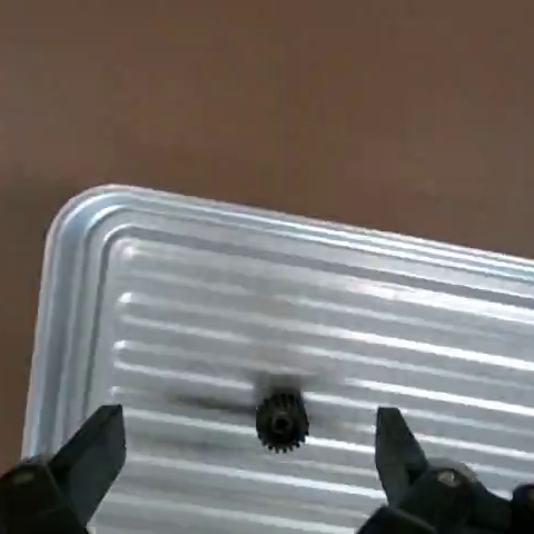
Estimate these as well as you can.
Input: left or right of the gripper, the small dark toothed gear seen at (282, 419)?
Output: Confirmed: right.
